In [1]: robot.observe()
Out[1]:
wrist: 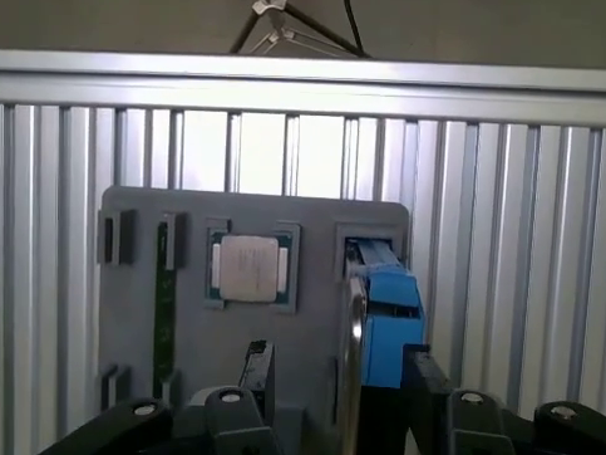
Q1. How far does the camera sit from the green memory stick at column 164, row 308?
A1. 32.2 centimeters.

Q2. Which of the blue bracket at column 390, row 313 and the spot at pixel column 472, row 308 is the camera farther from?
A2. The spot at pixel column 472, row 308.

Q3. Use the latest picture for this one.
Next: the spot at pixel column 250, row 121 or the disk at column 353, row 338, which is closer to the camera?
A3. The disk at column 353, row 338.

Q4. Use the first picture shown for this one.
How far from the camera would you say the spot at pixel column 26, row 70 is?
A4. 33.6 centimeters.

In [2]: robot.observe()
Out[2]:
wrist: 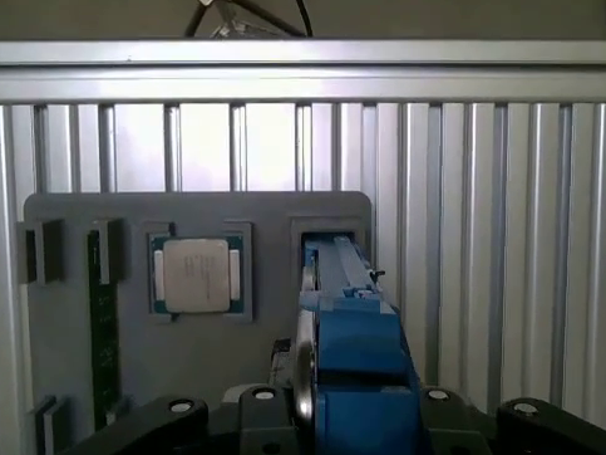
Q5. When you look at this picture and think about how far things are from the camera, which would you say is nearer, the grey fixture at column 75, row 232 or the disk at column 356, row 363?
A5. The disk.

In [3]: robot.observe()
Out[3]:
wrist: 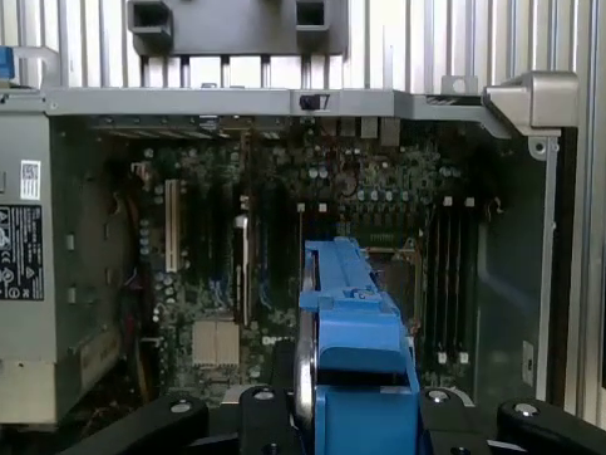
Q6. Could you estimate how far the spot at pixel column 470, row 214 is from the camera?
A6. 47.1 centimeters.

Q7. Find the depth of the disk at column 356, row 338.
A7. 11.7 centimeters.

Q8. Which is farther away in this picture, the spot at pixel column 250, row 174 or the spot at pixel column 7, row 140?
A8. The spot at pixel column 250, row 174.

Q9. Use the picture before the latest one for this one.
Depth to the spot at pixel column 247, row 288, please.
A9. 28.7 centimeters.

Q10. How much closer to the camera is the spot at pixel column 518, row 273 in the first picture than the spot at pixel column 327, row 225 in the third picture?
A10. 13.9 centimeters.

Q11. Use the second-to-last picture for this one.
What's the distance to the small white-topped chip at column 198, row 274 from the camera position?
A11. 28.3 centimeters.

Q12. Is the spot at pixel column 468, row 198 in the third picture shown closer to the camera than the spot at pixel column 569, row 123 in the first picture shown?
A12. No.

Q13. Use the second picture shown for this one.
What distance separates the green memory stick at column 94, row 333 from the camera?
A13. 27.3 centimeters.

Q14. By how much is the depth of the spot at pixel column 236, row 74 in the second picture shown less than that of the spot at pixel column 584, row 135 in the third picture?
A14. 18.9 centimeters.

